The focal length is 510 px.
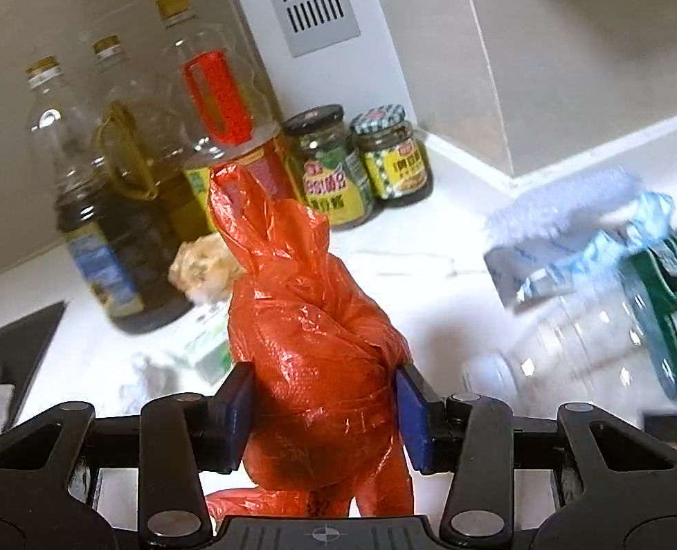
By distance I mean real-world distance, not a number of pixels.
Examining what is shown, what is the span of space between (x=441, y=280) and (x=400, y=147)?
176 mm

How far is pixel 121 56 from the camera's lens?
0.515m

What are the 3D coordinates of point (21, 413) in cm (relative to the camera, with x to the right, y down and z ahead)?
(-31.8, 14.3, 44.3)

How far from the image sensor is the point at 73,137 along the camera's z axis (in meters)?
0.424

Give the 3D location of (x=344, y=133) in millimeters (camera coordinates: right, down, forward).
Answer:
(6, -143, 519)

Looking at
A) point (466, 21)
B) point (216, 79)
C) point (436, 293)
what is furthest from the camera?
point (216, 79)

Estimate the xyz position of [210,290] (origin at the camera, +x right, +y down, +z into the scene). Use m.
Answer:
(-0.113, 0.015, 0.452)

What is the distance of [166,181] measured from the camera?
50.1cm

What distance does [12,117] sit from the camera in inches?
24.26

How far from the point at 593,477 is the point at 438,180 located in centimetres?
50.8

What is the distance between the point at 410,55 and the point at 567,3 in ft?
0.655

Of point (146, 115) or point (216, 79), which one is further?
point (146, 115)

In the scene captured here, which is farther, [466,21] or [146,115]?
[146,115]

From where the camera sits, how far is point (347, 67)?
0.551 metres

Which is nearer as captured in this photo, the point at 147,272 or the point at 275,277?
the point at 275,277

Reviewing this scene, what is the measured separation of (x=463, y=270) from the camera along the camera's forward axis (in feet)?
1.368

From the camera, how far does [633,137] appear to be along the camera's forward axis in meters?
0.396

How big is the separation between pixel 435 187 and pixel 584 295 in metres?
0.292

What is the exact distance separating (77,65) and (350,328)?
2.170ft

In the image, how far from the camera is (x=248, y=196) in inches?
6.24

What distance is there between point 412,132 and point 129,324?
1.163 feet

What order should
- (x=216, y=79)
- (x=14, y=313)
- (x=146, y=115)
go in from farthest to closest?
(x=14, y=313) → (x=146, y=115) → (x=216, y=79)

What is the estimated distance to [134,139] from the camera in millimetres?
464
